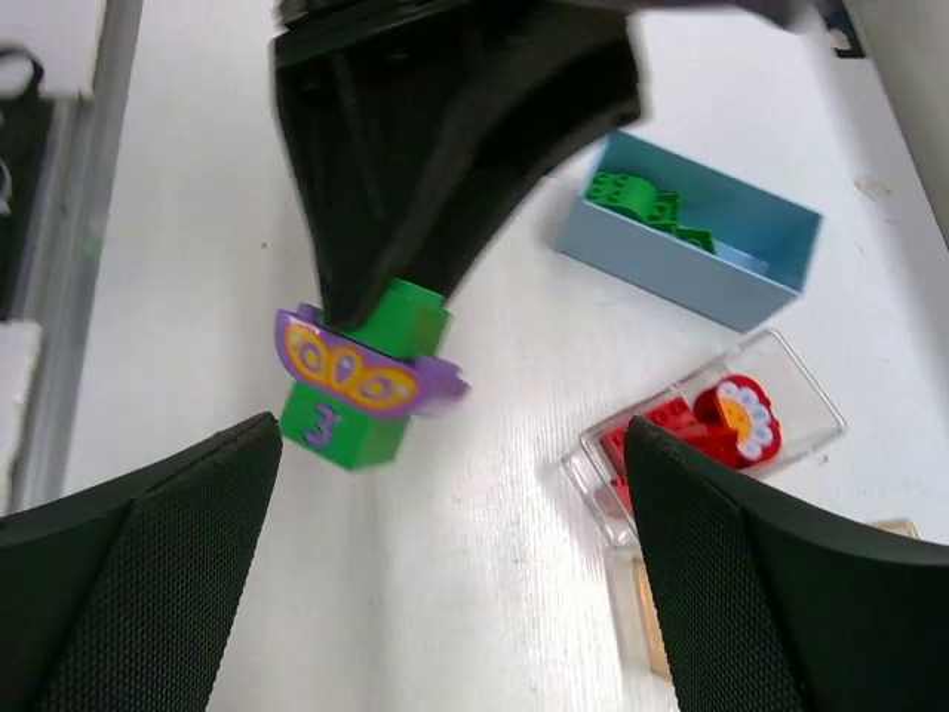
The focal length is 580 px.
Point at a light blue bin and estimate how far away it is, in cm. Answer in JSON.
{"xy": [668, 272], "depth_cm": 42.6}
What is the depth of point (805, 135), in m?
0.53
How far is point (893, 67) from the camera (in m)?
0.57
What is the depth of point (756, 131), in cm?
52.8
